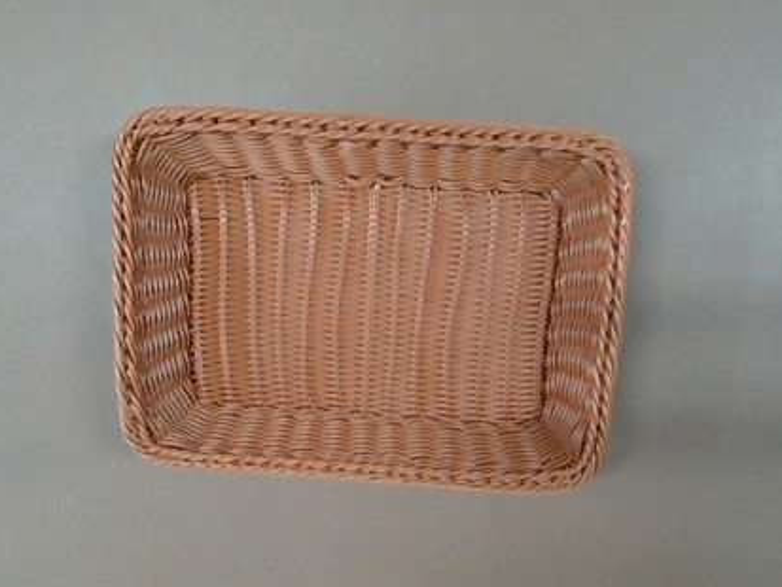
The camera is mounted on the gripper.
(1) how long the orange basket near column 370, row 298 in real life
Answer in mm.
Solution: Roughly 344 mm at its longest.
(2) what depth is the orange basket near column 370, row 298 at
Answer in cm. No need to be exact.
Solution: 55 cm, roughly.
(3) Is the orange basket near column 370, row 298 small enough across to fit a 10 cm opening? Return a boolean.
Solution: False
